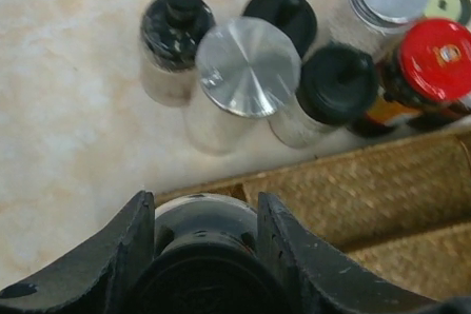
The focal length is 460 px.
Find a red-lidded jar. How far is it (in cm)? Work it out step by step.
Location: (430, 65)
Edge pixels: (393, 43), (426, 110)
Span in the image = sqrt((426 - 393)^2 + (110 - 43)^2) = 75 px
Real span: about 5.8 cm
Depth = focal length * real span / span in the image = 460 * 5.8 / 75 = 35.6 cm
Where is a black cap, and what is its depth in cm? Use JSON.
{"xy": [281, 6], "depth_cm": 33.3}
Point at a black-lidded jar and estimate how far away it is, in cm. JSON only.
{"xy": [178, 18], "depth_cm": 32.5}
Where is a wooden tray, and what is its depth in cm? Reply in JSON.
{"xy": [417, 202], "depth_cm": 45.3}
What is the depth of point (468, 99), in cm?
38.1
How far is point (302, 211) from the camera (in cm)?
43.8
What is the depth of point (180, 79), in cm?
38.2
